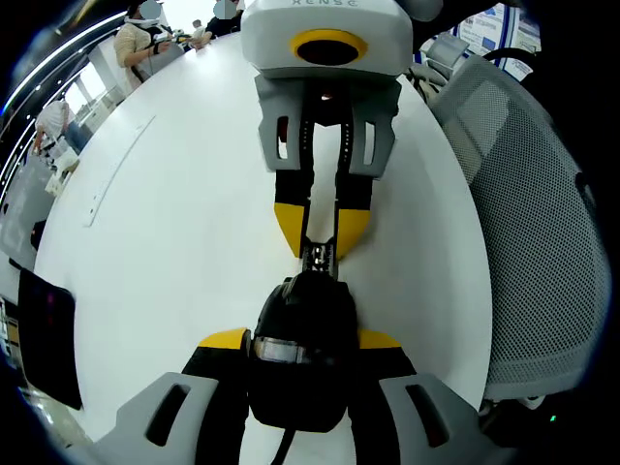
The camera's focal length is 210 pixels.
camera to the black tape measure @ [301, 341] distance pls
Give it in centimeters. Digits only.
7.5
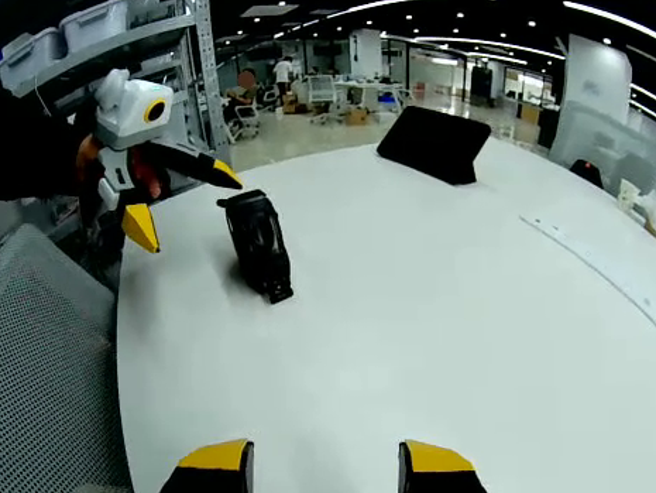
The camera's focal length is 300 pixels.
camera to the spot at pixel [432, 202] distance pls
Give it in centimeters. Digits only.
43.7
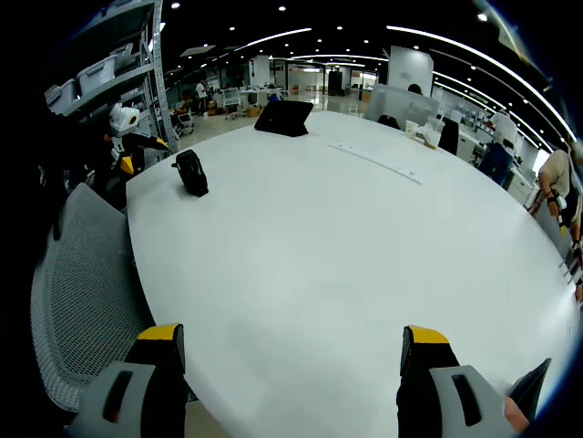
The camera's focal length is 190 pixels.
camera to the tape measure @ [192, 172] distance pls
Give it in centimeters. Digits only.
35.1
